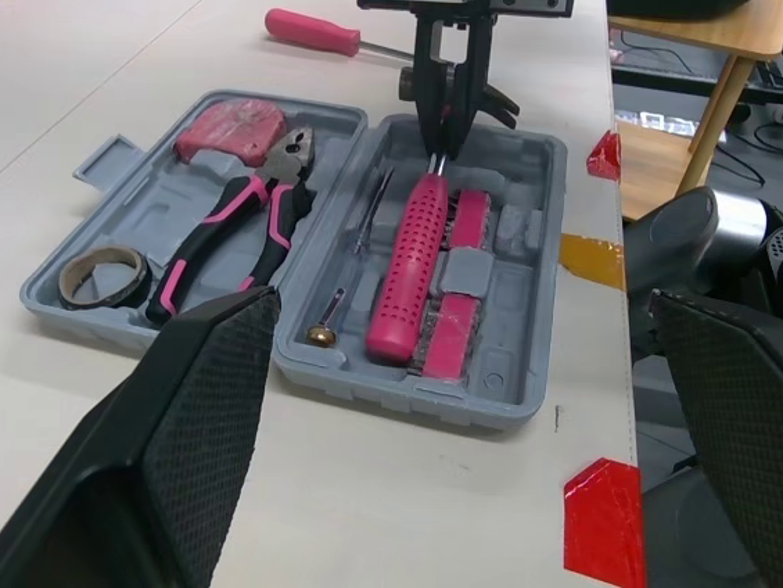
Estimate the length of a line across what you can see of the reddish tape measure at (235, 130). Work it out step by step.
Physical size ≈ 6.2 cm
Edges: (189, 126), (282, 135)
Apparent size = √((282 - 189)² + (135 - 126)²) = 93 px
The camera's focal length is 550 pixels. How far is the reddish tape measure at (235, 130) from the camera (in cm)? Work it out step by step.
Depth = focal length × physical size / apparent size = 550 × 6.2 / 93 = 36.7 cm
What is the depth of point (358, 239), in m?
0.30
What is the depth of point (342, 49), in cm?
45.3
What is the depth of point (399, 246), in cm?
27.8
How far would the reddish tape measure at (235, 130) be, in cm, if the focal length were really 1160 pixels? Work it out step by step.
Depth = focal length × physical size / apparent size = 1160 × 6.2 / 93 = 77.3 cm
